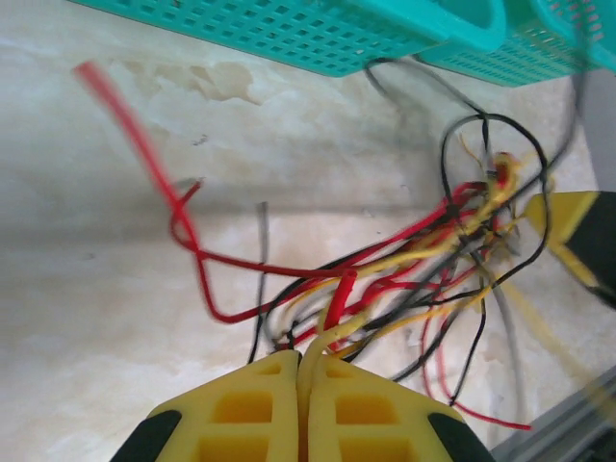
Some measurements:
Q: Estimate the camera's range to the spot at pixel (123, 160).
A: 18.5 cm.
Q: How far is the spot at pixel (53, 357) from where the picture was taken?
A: 15.4 cm.
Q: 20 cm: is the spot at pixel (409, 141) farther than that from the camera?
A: Yep.
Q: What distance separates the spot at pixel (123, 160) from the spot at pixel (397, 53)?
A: 17.0 cm.
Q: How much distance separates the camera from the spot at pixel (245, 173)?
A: 22.3 cm.
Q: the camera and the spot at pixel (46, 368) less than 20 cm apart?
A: Yep.
